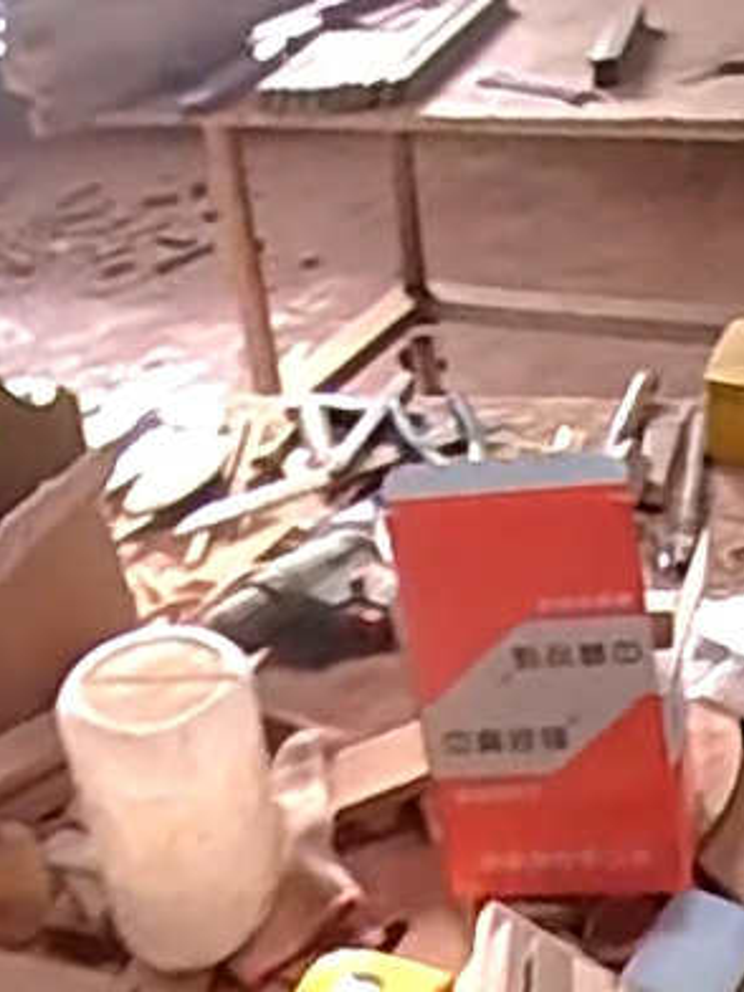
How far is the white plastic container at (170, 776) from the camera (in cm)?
82.6
